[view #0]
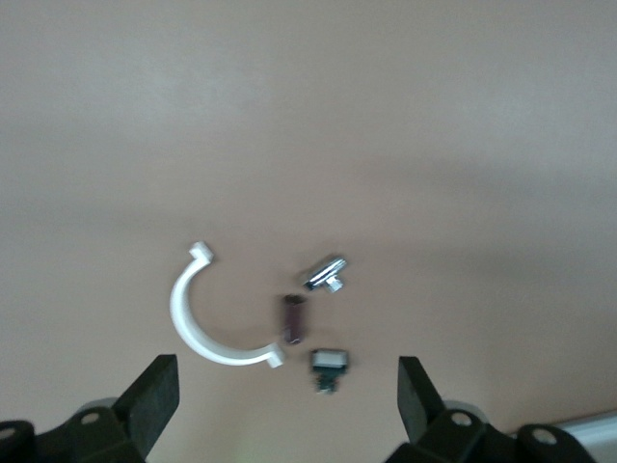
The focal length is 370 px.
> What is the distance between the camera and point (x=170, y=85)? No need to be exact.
44 centimeters
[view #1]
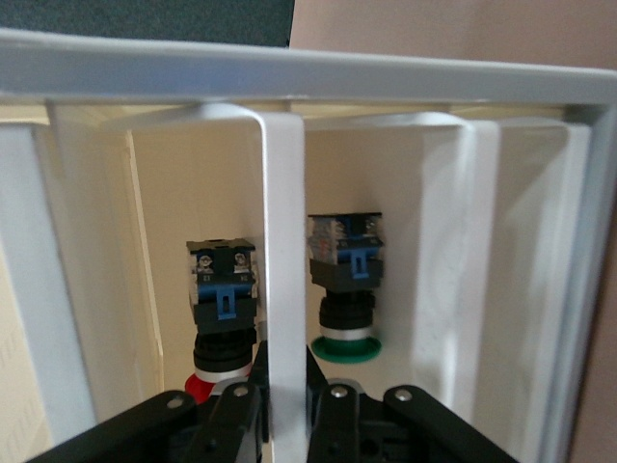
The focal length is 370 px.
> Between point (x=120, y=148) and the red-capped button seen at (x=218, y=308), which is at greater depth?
point (x=120, y=148)
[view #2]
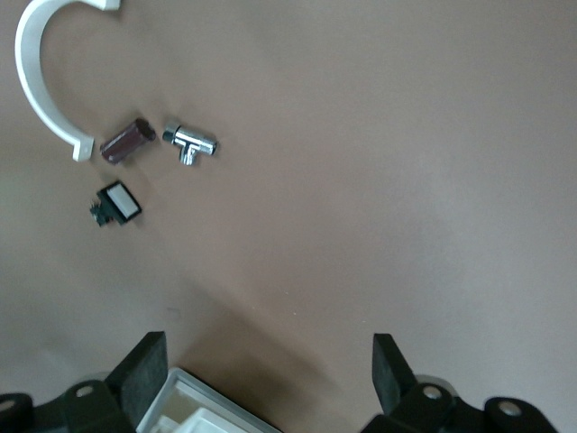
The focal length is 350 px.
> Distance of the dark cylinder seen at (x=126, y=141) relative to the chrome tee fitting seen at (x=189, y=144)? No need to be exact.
7 centimeters
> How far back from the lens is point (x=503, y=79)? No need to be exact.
34 centimeters
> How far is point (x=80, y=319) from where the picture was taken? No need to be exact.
56 centimeters
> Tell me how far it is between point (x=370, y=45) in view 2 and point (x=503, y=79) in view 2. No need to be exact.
13 centimeters
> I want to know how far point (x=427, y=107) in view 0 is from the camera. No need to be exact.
43 centimeters
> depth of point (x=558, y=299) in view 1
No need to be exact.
18 centimeters
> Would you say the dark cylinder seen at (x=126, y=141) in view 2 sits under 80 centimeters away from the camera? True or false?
true
